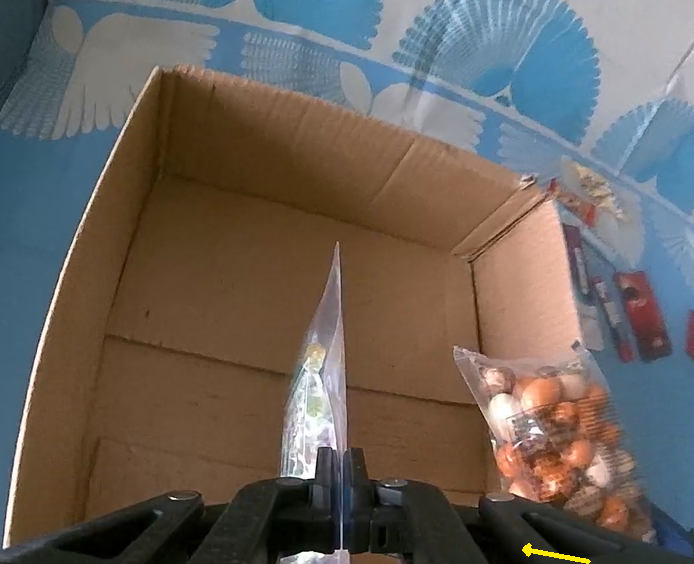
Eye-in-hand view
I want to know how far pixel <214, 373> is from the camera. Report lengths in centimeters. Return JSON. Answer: {"estimate_cm": 29.2}
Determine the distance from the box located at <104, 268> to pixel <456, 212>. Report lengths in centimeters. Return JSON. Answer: {"estimate_cm": 25.0}
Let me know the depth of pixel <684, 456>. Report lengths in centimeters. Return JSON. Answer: {"estimate_cm": 45.2}
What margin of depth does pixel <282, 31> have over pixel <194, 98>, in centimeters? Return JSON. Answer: {"estimate_cm": 16.4}
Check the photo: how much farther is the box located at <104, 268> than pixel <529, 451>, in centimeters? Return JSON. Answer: {"estimate_cm": 6.9}
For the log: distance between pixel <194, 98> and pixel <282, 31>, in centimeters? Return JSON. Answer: {"estimate_cm": 21.6}
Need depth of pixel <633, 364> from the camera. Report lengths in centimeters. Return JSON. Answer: {"estimate_cm": 48.0}
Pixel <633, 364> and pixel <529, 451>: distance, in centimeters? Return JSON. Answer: {"estimate_cm": 39.1}
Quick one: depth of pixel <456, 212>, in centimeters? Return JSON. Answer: {"estimate_cm": 36.5}
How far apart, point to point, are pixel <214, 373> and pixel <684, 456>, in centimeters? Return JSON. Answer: {"estimate_cm": 52.7}
